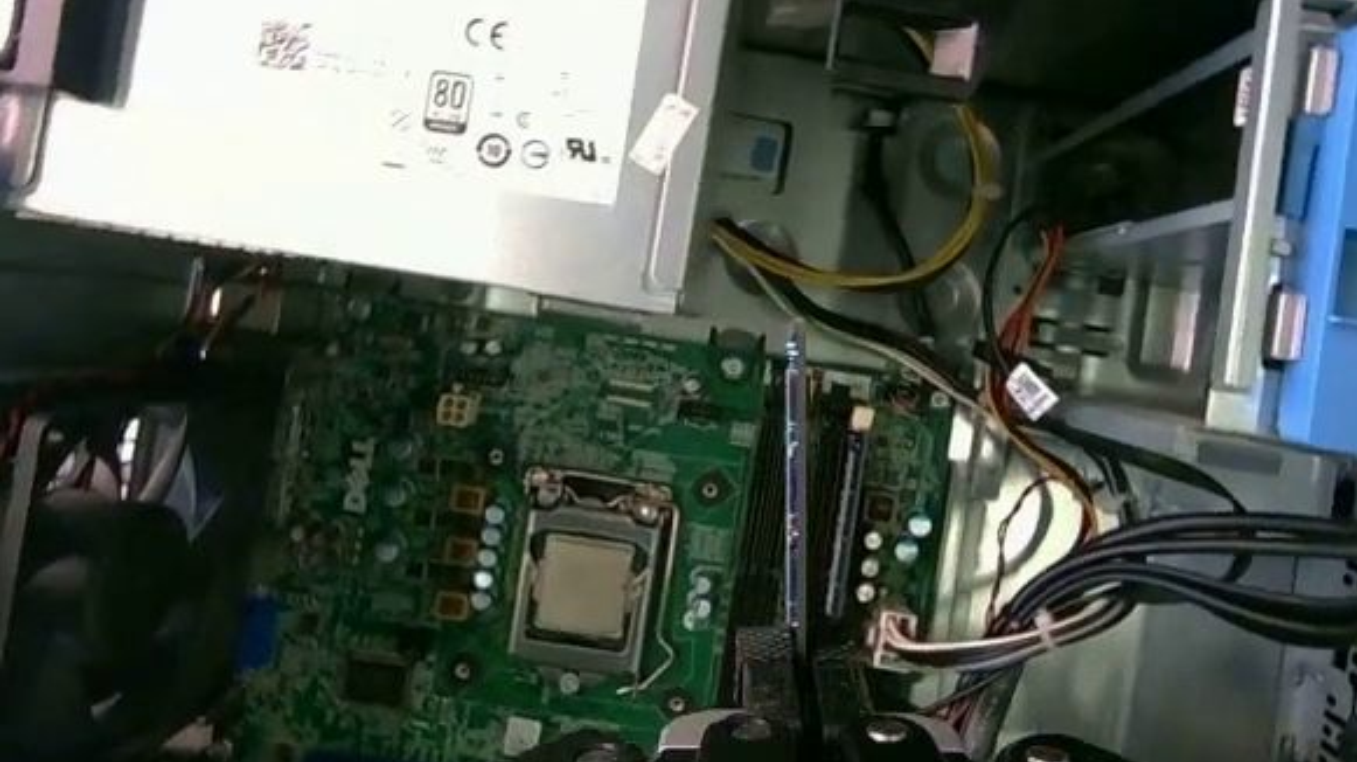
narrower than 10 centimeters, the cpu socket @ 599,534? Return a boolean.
True
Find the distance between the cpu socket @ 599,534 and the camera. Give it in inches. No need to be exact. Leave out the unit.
12
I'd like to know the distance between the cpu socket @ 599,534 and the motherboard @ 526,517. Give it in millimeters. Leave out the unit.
26
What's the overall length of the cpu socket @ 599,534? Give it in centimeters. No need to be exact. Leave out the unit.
7
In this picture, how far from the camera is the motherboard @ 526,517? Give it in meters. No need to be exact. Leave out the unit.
0.32
